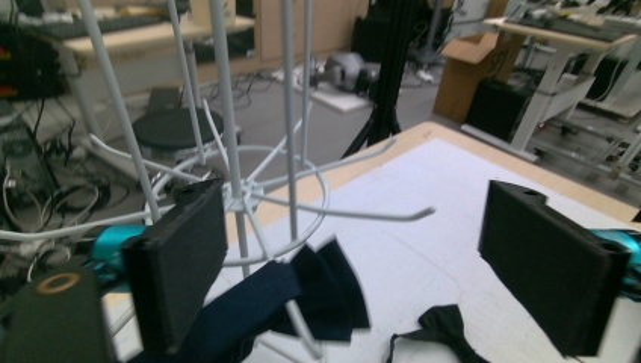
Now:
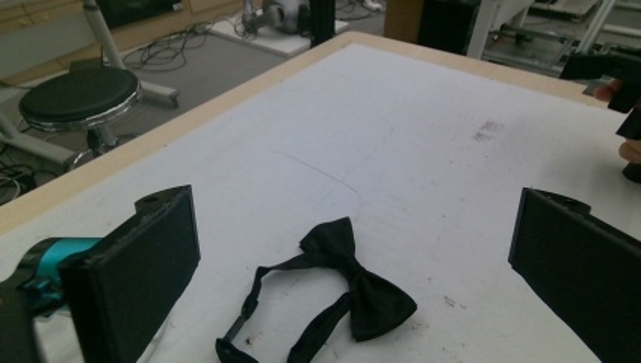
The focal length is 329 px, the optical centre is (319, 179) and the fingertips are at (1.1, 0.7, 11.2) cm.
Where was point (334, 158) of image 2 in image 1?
[434, 247]
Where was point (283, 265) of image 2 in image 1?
[409, 335]
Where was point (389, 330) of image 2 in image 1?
out of view
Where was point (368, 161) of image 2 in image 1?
[462, 255]
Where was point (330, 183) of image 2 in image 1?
[434, 270]
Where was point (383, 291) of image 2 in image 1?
out of view
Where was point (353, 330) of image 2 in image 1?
out of view
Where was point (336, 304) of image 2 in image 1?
out of view
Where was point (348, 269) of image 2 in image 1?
[462, 349]
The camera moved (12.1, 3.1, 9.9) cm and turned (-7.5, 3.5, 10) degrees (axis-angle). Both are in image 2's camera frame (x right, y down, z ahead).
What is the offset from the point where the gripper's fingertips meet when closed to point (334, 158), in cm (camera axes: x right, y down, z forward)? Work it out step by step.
In image 1: (434, 247)
Lens distortion: small
Corrected for the turn = (434, 247) rotated by (7.5, -3.5, -10) degrees = (416, 184)
Parallax in x = 416 − 334 = 82 px
Pixels from centre = 416 − 319 = 97 px
Depth = (focal length × move right − pixels from centre × move ahead) / parallax = (329 × 12.1 − 97 × 9.9) / 82 = (3980.9 − 960.3) / 82 = 3020.6 / 82 = 36.8 cm
Right of the camera = (x − centre x) × depth / focal length = (334 − 319) × 36.8 / 329 = 1.7 cm
Down from the camera = (y − centre y) × depth / focal length = (158 − 179) × 36.8 / 329 = -2.3 cm
Offset = (right, down, depth) − fingertips = (1.7, -2.3, 36.8) − (1.1, 0.7, 11.2) = (0.6, -3.0, 25.6) cm
Between the fingers? no
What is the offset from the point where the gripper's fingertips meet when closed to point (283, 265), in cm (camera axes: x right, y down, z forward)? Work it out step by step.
In image 1: (409, 335)
Lens distortion: small
Corrected for the turn = (409, 335) rotated by (7.5, -3.5, -10) degrees = (404, 268)
Parallax in x = 404 − 283 = 121 px
Pixels from centre = 404 − 319 = 85 px
Depth = (focal length × move right − pixels from centre × move ahead) / parallax = (329 × 12.1 − 85 × 9.9) / 121 = (3980.9 − 841.5) / 121 = 3139.4 / 121 = 25.9 cm
Right of the camera = (x − centre x) × depth / focal length = (283 − 319) × 25.9 / 329 = -2.8 cm
Down from the camera = (y − centre y) × depth / focal length = (265 − 179) × 25.9 / 329 = 6.8 cm
Offset = (right, down, depth) − fingertips = (-2.8, 6.8, 25.9) − (1.1, 0.7, 11.2) = (-3.9, 6.1, 14.7) cm
Between the fingers? no
